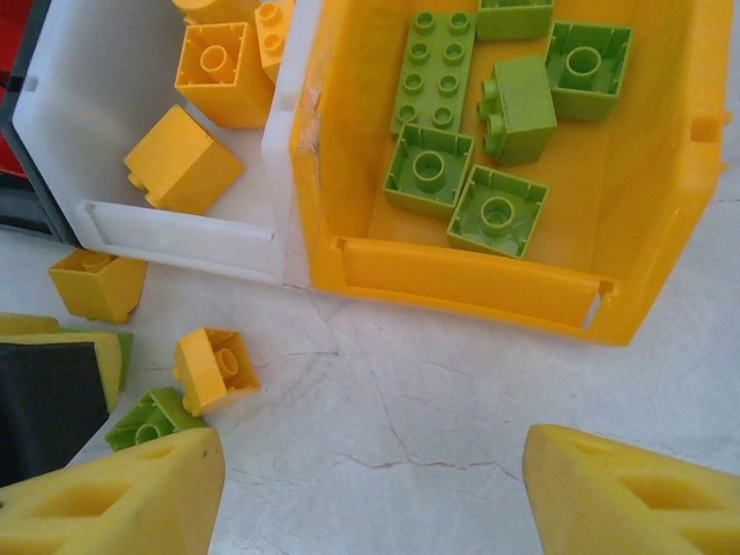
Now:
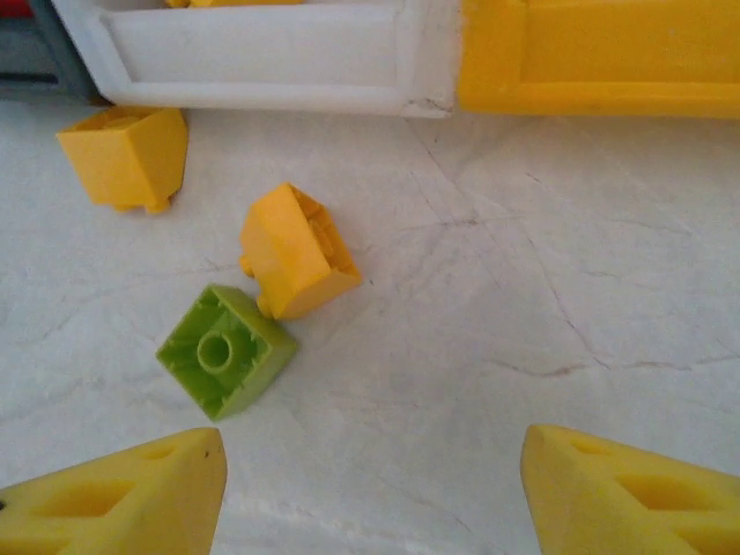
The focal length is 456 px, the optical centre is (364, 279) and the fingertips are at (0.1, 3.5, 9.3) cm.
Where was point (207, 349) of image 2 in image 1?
[142, 436]
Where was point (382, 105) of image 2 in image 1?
[269, 282]
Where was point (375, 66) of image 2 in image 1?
[261, 262]
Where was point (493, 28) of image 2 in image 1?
[324, 258]
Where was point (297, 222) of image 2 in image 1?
[208, 356]
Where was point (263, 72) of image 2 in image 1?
[192, 252]
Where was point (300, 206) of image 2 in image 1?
[211, 344]
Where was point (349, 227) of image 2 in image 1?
[255, 348]
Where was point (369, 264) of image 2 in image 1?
[266, 377]
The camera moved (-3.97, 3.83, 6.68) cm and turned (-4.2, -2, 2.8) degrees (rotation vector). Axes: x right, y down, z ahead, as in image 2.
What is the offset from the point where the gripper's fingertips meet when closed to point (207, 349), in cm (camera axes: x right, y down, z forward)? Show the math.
Match in image 1: (142, 436)
Lens distortion: small
Corrected for the turn = (142, 436) rotated by (4.2, 2, -2.8) degrees = (173, 407)
Parallax in y = 407 - 349 = 58 px
Pixels from centre = 407 - 279 = 128 px
Depth = (focal length * move down - pixels from centre * move ahead) / parallax = (456 * 3.83 - 128 * 6.68) / 58 = (1746.48 - 855.04) / 58 = 891.44 / 58 = 15.4 cm
Right of the camera = (x - centre x) * depth / focal length = (207 - 364) * 15.4 / 456 = -5.3 cm
Down from the camera = (y - centre y) * depth / focal length = (349 - 279) * 15.4 / 456 = 2.4 cm
From the fingertips = (right, down, depth) - fingertips = (-5.3, 2.4, 15.4) - (0.1, 3.5, 9.3) = (-5.4, -1.1, 6.1) cm
Is that point where the fingertips would close? no
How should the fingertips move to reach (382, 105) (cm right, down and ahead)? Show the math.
Match in image 1: (269, 282)
Lens distortion: small
Corrected for the turn = (269, 282) rotated by (4.2, 2, -2.8) degrees = (285, 253)
Parallax in y = 253 - 105 = 148 px
Pixels from centre = 253 - 279 = -26 px
Depth = (focal length * move down - pixels from centre * move ahead) / parallax = (456 * 3.83 - (-26) * 6.68) / 148 = (1746.48 - (-173.68)) / 148 = 1920.16 / 148 = 13.0 cm
Right of the camera = (x - centre x) * depth / focal length = (382 - 364) * 13.0 / 456 = 0.5 cm
Down from the camera = (y - centre y) * depth / focal length = (105 - 279) * 13.0 / 456 = -5.0 cm
From the fingertips = (right, down, depth) - fingertips = (0.5, -5.0, 13.0) - (0.1, 3.5, 9.3) = (0.4, -8.5, 3.7) cm
Is that point where the fingertips would close? no
